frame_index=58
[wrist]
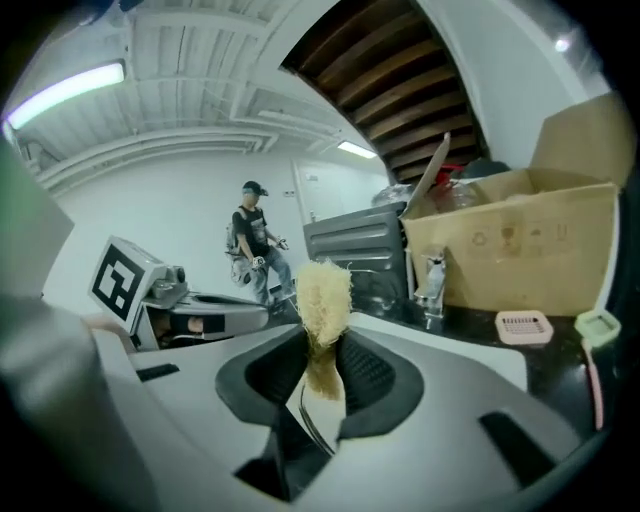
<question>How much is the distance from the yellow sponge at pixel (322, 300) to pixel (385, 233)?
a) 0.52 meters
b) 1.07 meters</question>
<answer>a</answer>
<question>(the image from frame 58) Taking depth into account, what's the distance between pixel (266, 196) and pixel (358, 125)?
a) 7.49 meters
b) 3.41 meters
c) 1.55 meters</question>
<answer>c</answer>
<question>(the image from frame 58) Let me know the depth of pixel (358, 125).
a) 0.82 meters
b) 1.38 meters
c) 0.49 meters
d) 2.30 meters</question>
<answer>b</answer>
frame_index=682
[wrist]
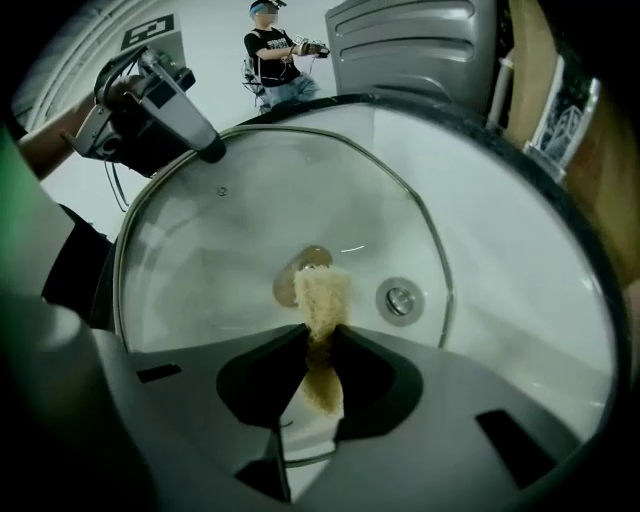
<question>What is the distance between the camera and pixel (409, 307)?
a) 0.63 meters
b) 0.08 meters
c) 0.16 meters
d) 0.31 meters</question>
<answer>c</answer>
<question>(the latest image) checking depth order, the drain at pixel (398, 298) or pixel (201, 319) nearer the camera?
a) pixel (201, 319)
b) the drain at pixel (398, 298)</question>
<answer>a</answer>
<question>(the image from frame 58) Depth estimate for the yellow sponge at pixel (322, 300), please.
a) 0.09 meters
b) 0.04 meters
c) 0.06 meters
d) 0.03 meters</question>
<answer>a</answer>
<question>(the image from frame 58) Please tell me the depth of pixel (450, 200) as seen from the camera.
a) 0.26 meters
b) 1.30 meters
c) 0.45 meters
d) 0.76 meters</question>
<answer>c</answer>
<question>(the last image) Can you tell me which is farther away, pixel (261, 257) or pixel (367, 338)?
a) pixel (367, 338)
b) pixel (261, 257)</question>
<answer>b</answer>
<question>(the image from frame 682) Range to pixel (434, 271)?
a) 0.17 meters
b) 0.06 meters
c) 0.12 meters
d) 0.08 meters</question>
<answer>a</answer>
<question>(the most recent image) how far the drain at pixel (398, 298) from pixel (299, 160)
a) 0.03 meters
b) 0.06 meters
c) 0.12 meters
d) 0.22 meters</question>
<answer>d</answer>
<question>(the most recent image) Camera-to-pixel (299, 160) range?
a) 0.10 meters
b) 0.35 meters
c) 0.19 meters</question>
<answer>c</answer>
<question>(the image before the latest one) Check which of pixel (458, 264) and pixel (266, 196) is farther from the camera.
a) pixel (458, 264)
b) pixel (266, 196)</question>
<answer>b</answer>
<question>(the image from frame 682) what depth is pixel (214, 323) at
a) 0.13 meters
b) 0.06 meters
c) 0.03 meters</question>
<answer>a</answer>
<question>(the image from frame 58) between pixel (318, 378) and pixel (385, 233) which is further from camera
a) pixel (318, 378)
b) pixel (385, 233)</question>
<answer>b</answer>
